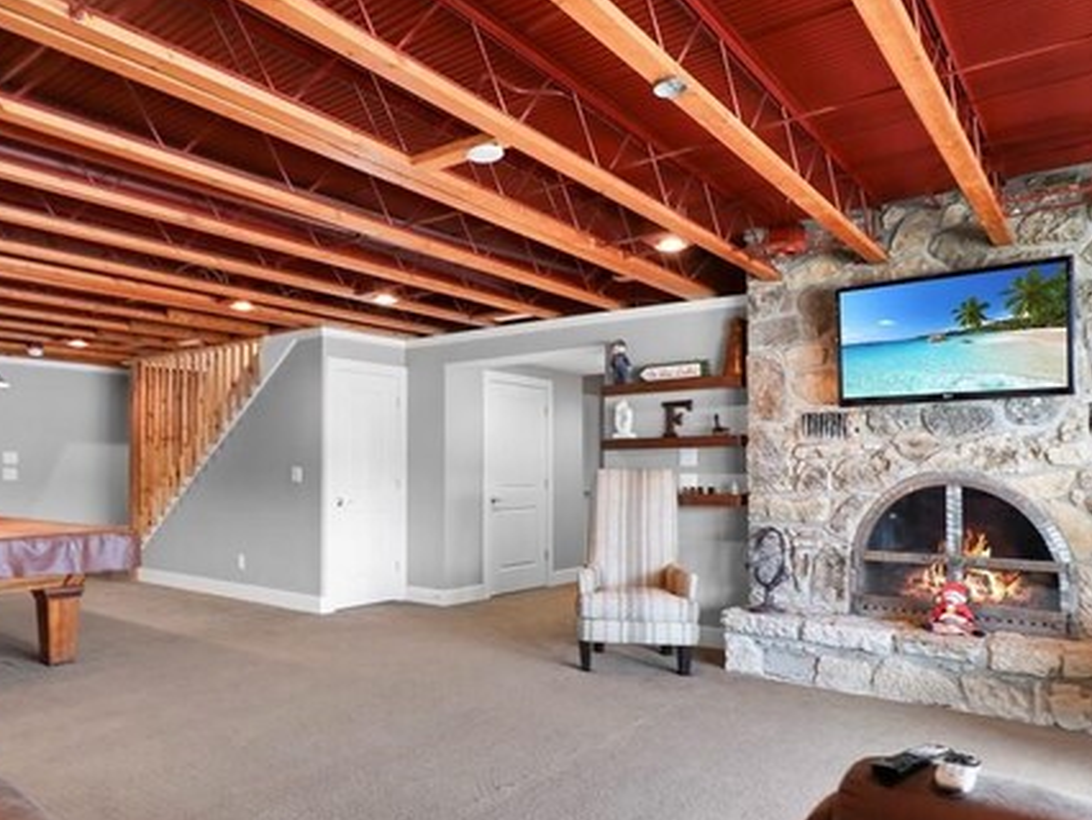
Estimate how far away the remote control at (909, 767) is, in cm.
159.4
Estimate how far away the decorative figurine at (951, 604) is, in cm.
409.0
